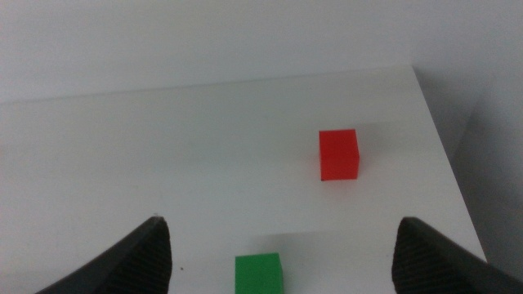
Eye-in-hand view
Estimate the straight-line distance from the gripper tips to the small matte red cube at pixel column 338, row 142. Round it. about 0.39 meters
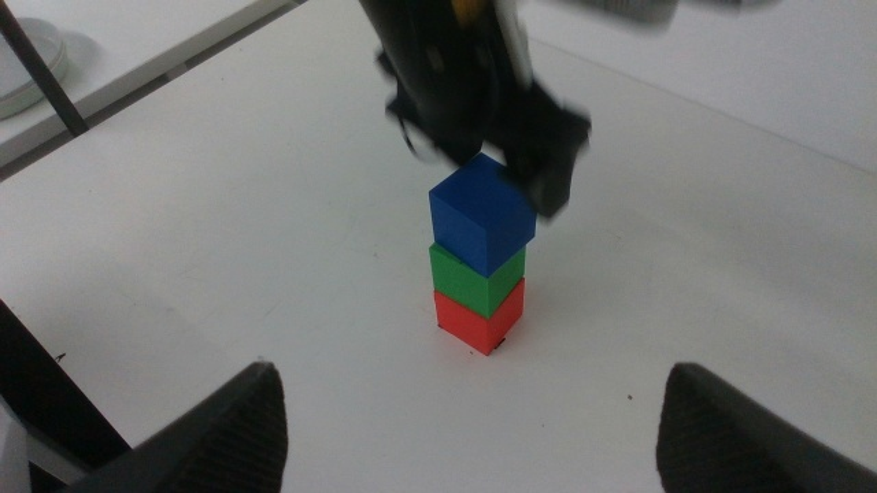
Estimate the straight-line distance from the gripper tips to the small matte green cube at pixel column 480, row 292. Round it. about 0.31 meters
